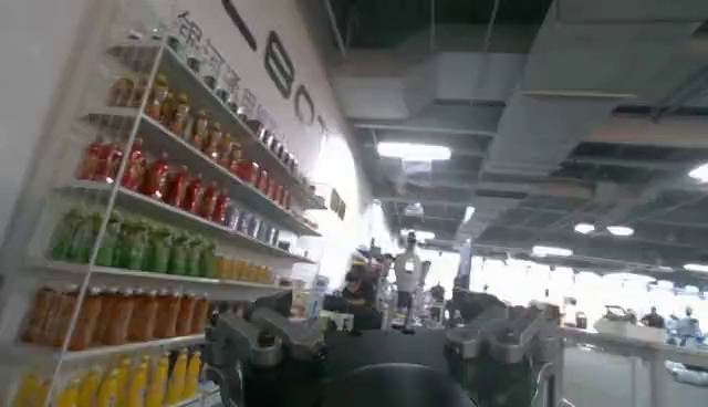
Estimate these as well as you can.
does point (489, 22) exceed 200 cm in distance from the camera yep
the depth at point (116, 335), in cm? 149.0 cm or so.
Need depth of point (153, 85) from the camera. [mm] Its depth is about 1544 mm.
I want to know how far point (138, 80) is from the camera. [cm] I'd estimate 158.0 cm.
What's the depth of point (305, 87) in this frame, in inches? Point (305, 87) sits about 165.2 in away.
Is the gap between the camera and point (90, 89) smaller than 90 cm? nope
